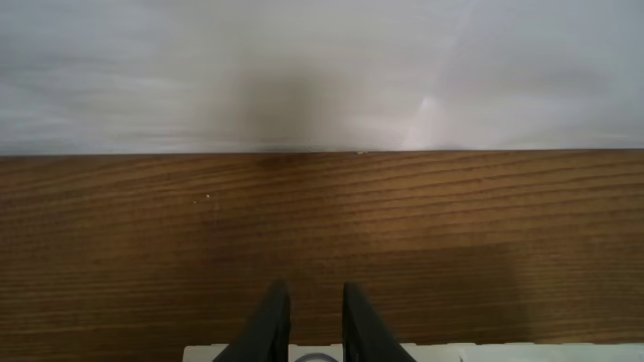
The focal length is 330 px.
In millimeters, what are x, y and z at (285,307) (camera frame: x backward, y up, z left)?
(-88, -34, 8)

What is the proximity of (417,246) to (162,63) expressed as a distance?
0.196 meters

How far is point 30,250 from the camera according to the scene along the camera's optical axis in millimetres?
219

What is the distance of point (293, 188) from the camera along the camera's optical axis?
0.244 meters

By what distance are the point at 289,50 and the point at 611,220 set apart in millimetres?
256

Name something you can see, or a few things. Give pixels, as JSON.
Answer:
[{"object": "tube", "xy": [324, 357]}]

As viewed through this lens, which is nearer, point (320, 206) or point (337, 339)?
point (337, 339)

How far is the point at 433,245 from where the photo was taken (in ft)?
0.733

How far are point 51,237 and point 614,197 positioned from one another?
409 millimetres

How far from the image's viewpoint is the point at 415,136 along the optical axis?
0.811ft

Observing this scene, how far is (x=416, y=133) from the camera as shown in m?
0.244

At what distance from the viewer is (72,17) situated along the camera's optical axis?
160mm

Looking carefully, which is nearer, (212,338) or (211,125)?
(212,338)

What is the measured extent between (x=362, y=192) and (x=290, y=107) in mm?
82

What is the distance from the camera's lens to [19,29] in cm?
16.5

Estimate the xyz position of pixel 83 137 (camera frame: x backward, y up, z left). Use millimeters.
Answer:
(-241, 33, 173)

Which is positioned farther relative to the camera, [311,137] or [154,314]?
[311,137]

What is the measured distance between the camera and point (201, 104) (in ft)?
0.700
